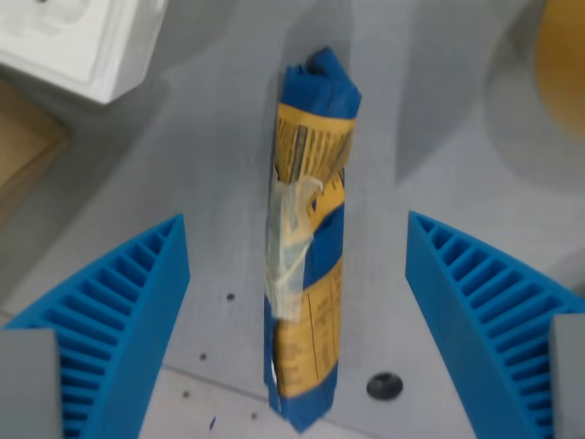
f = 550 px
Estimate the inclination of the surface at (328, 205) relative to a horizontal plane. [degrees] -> 51
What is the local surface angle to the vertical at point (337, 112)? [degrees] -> 80
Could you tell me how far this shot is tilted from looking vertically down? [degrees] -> 24
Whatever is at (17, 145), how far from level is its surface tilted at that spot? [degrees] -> 88
